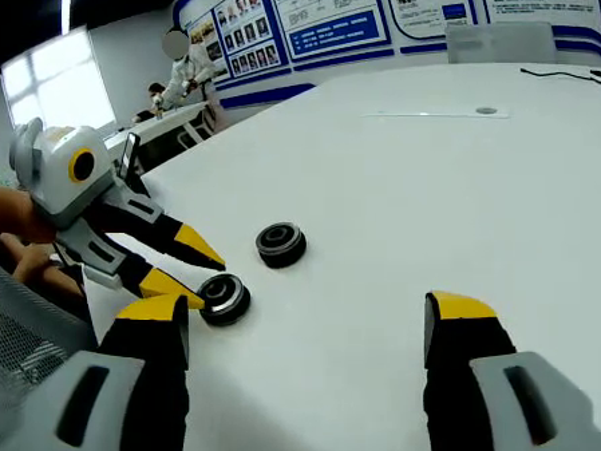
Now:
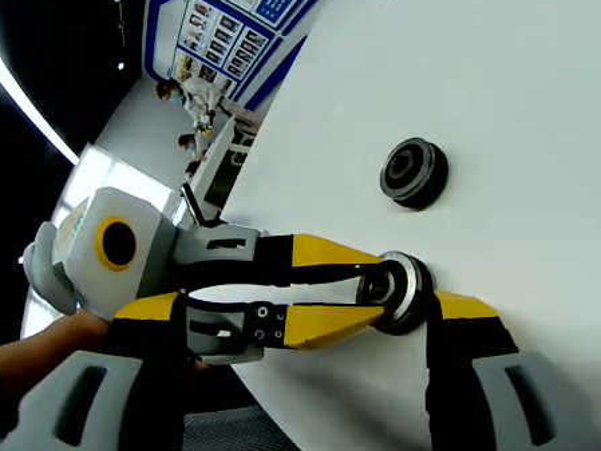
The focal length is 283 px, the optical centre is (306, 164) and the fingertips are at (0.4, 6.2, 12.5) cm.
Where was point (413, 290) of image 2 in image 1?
[231, 302]
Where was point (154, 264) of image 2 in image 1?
[91, 192]
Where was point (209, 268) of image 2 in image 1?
[121, 214]
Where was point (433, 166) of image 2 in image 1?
[292, 247]
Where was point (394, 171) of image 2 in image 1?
[269, 235]
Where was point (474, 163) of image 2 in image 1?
[321, 262]
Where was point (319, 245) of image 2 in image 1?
[195, 237]
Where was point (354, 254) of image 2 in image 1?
[212, 253]
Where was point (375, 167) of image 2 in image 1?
[264, 224]
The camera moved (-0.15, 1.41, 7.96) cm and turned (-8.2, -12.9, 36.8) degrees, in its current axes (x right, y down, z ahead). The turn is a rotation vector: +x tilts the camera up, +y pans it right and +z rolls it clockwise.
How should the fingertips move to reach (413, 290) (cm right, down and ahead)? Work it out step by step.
Match in image 1: (231, 302)
Lens distortion: too large to triangulate
Depth: about 11.5 cm
Right of the camera: about 4.9 cm
Down from the camera: about 5.9 cm
From the fingertips = (right, down, depth) - fingertips = (4.9, 5.9, 11.5) - (0.4, 6.2, 12.5) = (4.5, -0.3, -1.0) cm
Between the fingers? maybe
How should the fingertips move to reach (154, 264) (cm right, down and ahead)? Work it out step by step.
Match in image 1: (91, 192)
Lens distortion: too large to triangulate
Depth: about 13.1 cm
Right of the camera: about -8.3 cm
Down from the camera: about 5.5 cm
From the fingertips = (right, down, depth) - fingertips = (-8.3, 5.5, 13.1) - (0.4, 6.2, 12.5) = (-8.7, -0.7, 0.6) cm
Between the fingers? no
